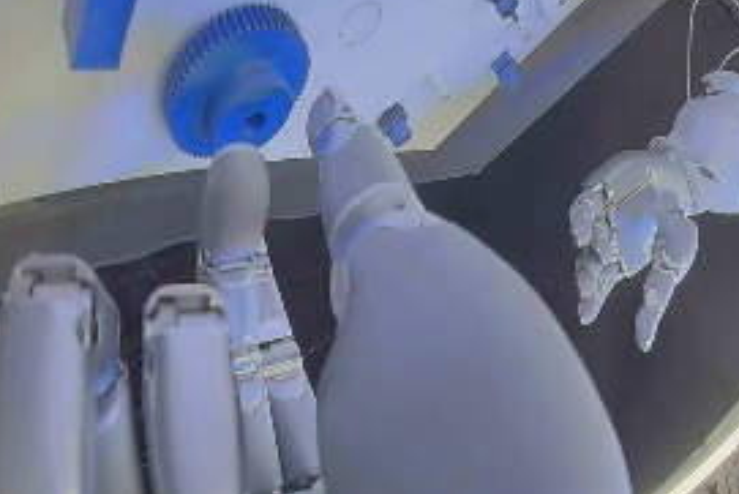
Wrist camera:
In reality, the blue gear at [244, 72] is 55 mm wide.
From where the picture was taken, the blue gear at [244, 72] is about 117 mm away.
